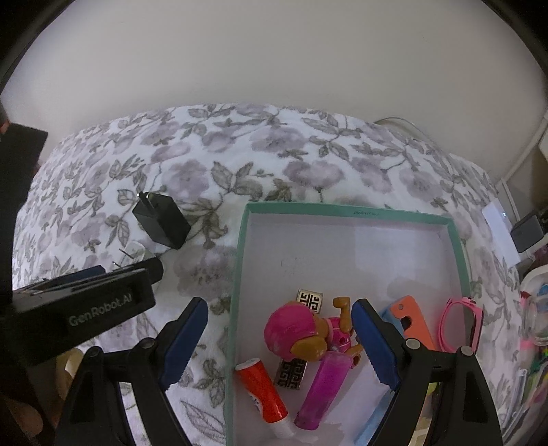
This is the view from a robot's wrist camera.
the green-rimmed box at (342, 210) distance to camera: 19.1 centimetres
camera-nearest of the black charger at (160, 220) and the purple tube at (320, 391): The purple tube
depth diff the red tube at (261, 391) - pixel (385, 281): -6.0 centimetres
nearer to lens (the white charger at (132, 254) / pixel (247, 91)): The white charger at (132, 254)
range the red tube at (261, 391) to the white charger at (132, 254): 15.5 centimetres
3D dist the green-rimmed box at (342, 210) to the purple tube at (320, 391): 15.5 centimetres
